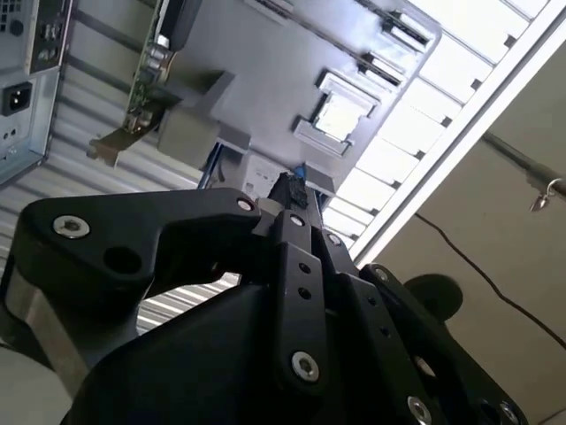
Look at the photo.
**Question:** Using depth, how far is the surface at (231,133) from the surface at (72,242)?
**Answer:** About 26.7 centimetres

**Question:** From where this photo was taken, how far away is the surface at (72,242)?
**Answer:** About 6.6 centimetres

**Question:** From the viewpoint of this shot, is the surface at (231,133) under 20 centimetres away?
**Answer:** No

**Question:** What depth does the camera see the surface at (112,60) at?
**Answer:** About 31.2 centimetres

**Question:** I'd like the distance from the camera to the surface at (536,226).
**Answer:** About 141.3 centimetres

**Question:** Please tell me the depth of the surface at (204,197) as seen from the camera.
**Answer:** About 10.1 centimetres

